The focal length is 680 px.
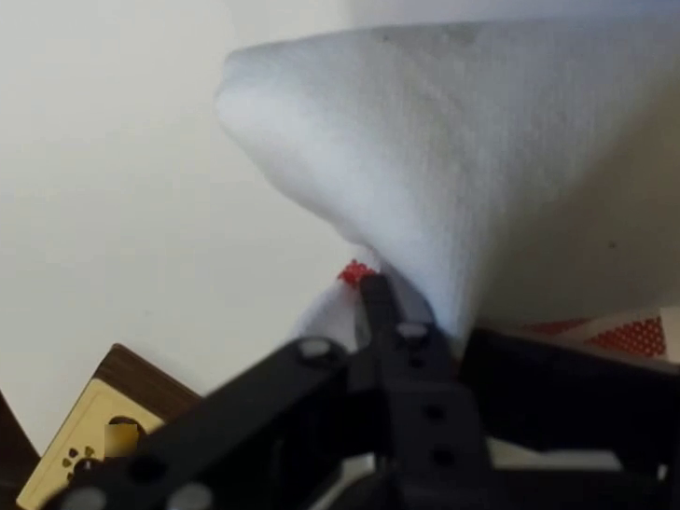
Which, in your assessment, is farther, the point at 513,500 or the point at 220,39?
the point at 220,39

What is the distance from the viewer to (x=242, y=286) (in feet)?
1.150

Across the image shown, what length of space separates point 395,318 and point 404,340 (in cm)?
1.2

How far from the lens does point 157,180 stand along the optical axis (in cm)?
32.7

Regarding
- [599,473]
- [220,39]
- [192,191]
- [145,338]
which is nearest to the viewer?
[599,473]

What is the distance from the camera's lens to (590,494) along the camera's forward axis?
0.090 meters

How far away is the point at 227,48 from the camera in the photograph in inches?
11.32

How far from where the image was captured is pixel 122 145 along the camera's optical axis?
0.321m

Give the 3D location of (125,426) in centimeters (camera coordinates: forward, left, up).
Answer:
(37.4, 11.9, -9.5)

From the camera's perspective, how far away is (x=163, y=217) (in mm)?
337

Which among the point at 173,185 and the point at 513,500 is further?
the point at 173,185

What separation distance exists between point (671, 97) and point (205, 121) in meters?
0.208

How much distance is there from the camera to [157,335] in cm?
37.8

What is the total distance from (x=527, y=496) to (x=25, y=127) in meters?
0.311

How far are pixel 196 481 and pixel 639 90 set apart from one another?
0.116m

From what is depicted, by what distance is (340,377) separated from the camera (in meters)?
0.121

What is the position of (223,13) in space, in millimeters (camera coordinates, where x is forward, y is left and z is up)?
(280, 49, 101)

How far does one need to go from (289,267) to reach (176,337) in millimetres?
86

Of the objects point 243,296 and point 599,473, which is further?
point 243,296

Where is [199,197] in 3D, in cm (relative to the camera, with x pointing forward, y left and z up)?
(32.8, 6.9, 2.8)

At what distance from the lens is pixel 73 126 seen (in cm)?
32.2

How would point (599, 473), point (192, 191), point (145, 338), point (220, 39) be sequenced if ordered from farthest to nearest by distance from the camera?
1. point (145, 338)
2. point (192, 191)
3. point (220, 39)
4. point (599, 473)

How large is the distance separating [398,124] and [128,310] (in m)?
0.272
